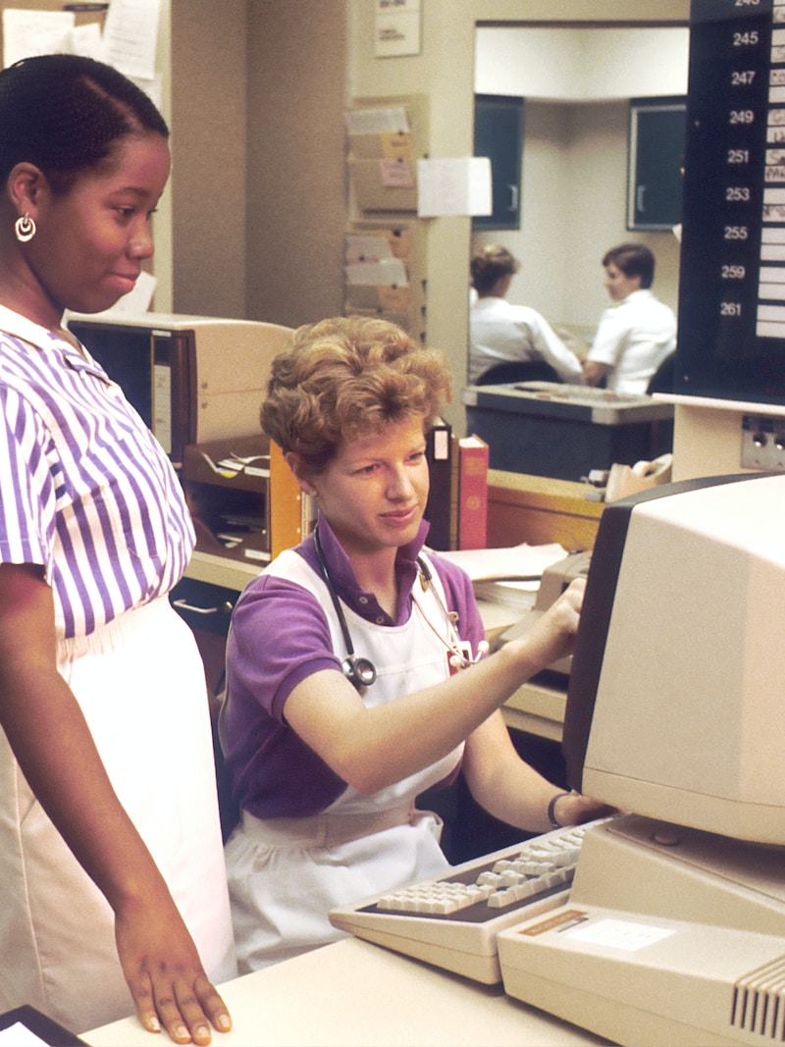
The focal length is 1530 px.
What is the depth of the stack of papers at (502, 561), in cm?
269.3
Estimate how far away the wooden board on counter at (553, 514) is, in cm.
287.1
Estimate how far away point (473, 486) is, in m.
2.809
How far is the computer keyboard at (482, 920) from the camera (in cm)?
128.3
